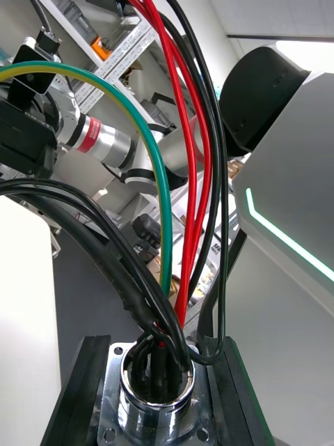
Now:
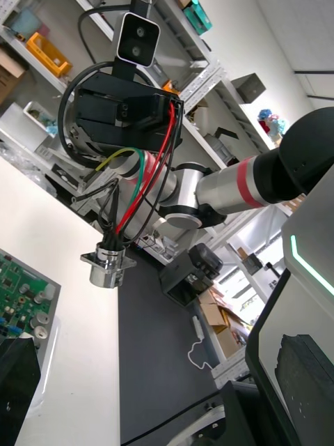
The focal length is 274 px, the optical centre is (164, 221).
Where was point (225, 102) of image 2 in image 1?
[160, 66]
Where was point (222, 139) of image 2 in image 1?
[159, 105]
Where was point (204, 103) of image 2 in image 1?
[139, 65]
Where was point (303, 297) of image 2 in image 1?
[262, 260]
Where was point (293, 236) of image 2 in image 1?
[248, 189]
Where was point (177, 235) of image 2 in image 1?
[119, 207]
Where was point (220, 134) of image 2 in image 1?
[157, 100]
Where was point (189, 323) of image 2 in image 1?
hidden
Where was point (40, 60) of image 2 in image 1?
out of view
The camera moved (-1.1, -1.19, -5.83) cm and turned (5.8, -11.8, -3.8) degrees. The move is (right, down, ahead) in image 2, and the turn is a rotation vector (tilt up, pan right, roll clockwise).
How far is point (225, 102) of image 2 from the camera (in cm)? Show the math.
In image 1: (160, 66)
Lens distortion: small
Without the rotation = (160, 66) rotated by (-5.8, 11.8, 3.8) degrees = (225, 100)
Disparity in y = 100 − 102 = -2 px, too small to triangulate
Estimated depth ≈ 300.0 cm
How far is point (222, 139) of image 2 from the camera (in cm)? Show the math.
In image 1: (159, 105)
Lens distortion: small
Without the rotation = (159, 105) rotated by (-5.8, 11.8, 3.8) degrees = (222, 136)
Disparity in y = 136 − 139 = -3 px, too small to triangulate
Estimated depth ≈ 307.3 cm
